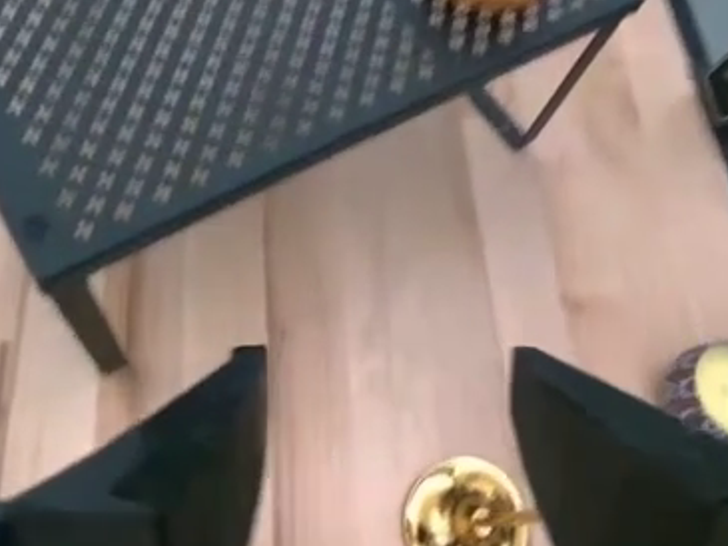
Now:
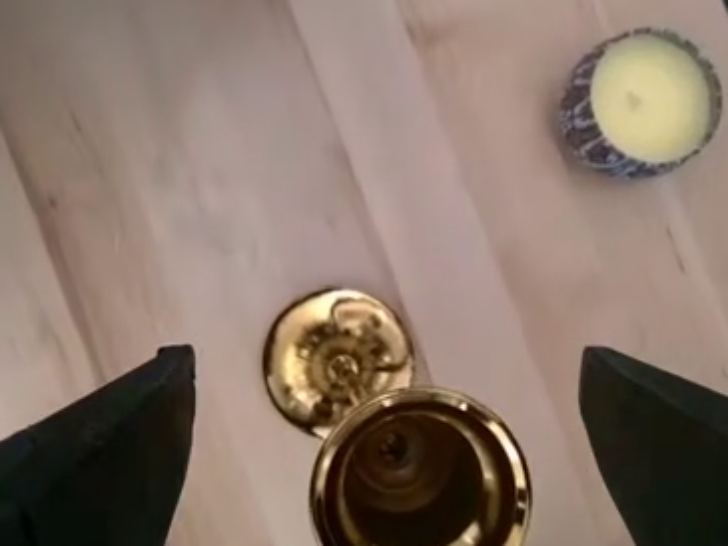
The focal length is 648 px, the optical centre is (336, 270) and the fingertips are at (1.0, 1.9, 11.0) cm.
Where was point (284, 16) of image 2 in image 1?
[479, 264]
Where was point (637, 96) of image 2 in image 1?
out of view
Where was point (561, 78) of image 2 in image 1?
[667, 362]
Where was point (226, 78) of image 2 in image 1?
[428, 288]
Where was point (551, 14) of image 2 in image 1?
[661, 317]
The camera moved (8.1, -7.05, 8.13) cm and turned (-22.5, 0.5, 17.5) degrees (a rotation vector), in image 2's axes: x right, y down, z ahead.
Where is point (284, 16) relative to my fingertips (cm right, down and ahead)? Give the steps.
In image 1: (479, 264)
Lens distortion: small
With the camera's turn undone = (479, 264) rotated by (22.5, -0.5, -17.5) degrees = (436, -49)
Disparity in x = 436 − 284 = 152 px
Pixels from centre = 436 − 336 = 100 px
Depth = (focal length × move right − pixels from centre × move ahead) ÷ disparity = (648 × 8.1 − 100 × 8.13) ÷ 152 = (5248.8 − 813) ÷ 152 = 4435.8 ÷ 152 = 29.2 cm
Right of the camera = (x − centre x) × depth ÷ focal length = (284 − 336) × 29.2 ÷ 648 = -2.3 cm
Down from the camera = (y − centre y) × depth ÷ focal length = (16 − 270) × 29.2 ÷ 648 = -11.4 cm
From the fingertips = (right, down, depth) − fingertips = (-2.3, -11.4, 29.2) − (1.0, 1.9, 11.0) = (-3.3, -13.3, 18.2) cm
Between the fingers? no
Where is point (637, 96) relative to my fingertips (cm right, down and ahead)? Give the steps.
In image 1: out of view, so can't triangulate
Depth by eye ≈ 27.2 cm
Right of the camera = (x − centre x) × depth ÷ focal length = (637 − 336) × 27.2 ÷ 648 = 12.6 cm
Down from the camera = (y − centre y) × depth ÷ focal length = (96 − 270) × 27.2 ÷ 648 = -7.3 cm
From the fingertips = (right, down, depth) − fingertips = (12.6, -7.3, 27.2) − (1.0, 1.9, 11.0) = (11.6, -9.2, 16.2) cm
Between the fingers? no
